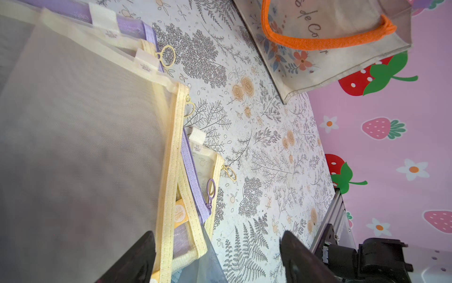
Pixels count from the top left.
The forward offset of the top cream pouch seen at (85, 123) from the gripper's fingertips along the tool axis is 69 millimetres.
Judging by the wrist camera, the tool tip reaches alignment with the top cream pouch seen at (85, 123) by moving up.
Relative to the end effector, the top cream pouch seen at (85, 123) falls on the left.
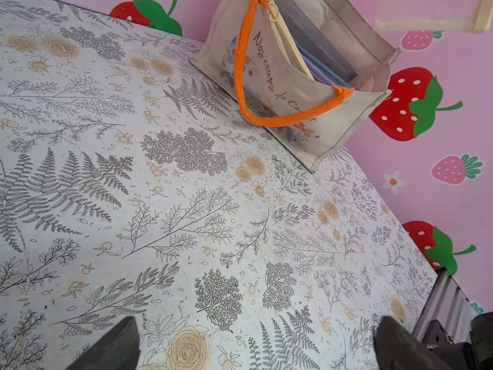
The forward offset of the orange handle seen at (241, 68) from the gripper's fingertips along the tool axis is 370 millimetres.
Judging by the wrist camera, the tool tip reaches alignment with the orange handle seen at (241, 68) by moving up.
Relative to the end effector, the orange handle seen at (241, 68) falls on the left.
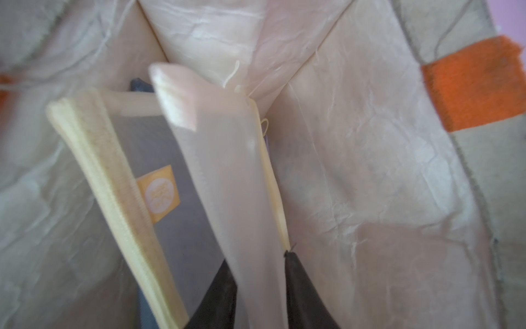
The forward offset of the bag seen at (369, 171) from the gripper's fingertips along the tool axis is 68 millimetres.
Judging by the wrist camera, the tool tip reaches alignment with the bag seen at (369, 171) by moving up.
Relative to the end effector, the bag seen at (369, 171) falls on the right.
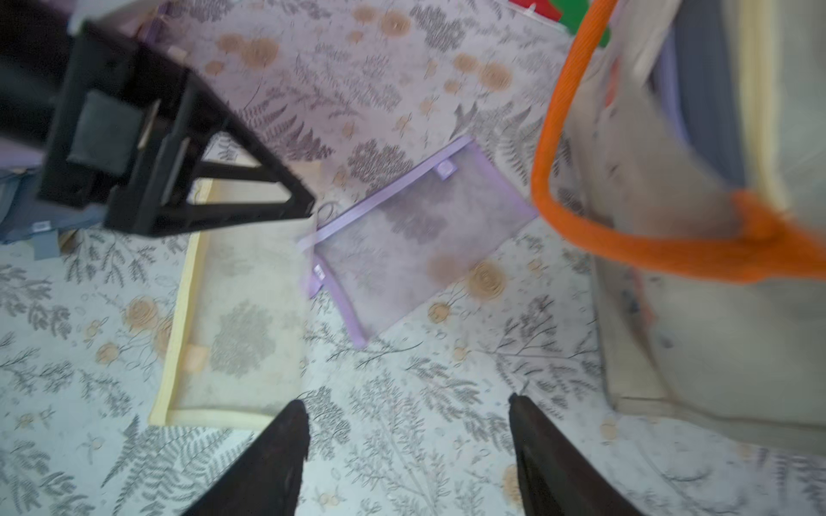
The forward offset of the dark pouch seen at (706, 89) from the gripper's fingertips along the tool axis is 133 millimetres.
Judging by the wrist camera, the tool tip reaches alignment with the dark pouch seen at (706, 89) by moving up.
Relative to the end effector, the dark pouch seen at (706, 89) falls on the right.
